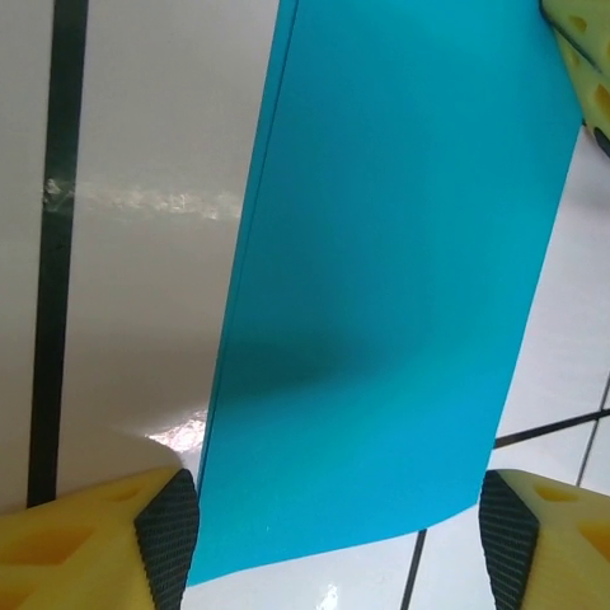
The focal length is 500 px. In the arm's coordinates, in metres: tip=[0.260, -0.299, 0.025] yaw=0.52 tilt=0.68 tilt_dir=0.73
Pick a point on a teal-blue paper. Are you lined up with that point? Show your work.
Teal-blue paper: pixel (416, 136)
Where the gripper would land if lowered vertically: (287, 449)
Offset right in the image ≈ 0.034 m
Offset up in the image ≈ 0.063 m
Image right, in the arm's axes = (cos(yaw), sin(yaw)) = (cos(0.52), sin(0.52)) = (0.868, 0.497)
Image up, in the arm's axes = (-sin(yaw), cos(yaw)) = (-0.497, 0.868)
Move = offset right * image right + offset up * image up = 0.034 * (0.868, 0.497) + 0.063 * (-0.497, 0.868) = (-0.002, 0.072) m
Target = tip + move = (0.260, -0.299) + (-0.002, 0.072) = (0.258, -0.227) m
Distance to move = sqrt((-0.002)^2 + 0.072^2) = 0.072 m
Lined up (within 0.02 m)? 0.072 >= 0.02, so no
